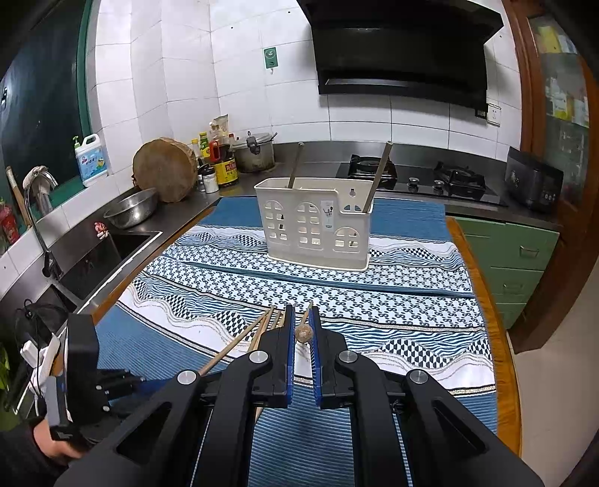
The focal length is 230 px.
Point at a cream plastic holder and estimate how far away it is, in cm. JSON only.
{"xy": [315, 224], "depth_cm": 36.6}
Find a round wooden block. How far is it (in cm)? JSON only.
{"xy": [165, 165], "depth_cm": 81.6}
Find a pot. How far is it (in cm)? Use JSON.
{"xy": [254, 154], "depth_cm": 105.6}
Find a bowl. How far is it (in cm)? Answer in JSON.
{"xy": [136, 208], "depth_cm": 73.3}
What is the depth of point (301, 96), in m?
1.023
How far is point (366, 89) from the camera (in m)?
0.877
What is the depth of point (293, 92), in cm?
101.6
